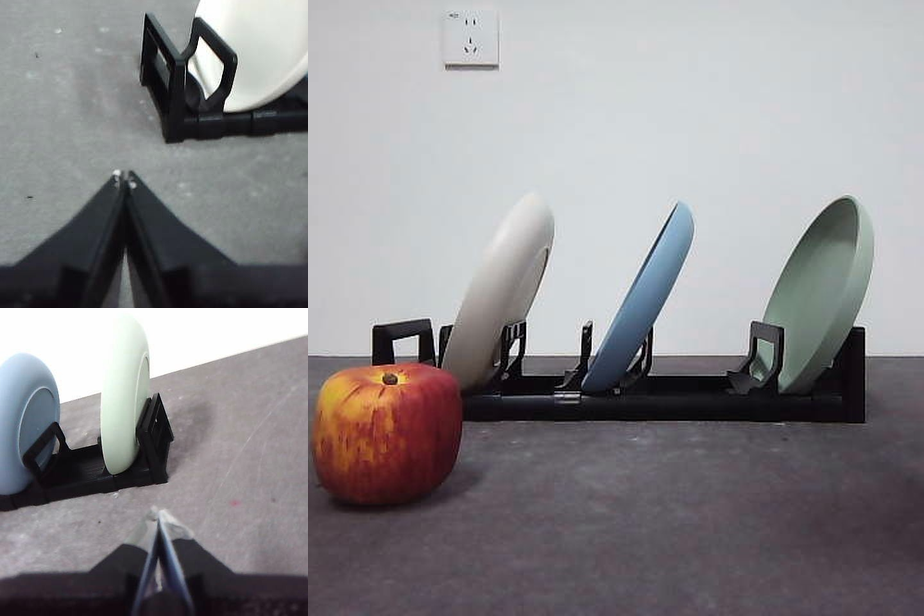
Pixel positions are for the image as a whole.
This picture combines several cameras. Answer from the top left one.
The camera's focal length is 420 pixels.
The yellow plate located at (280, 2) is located thirty-three centimetres from the end effector's fingertips.
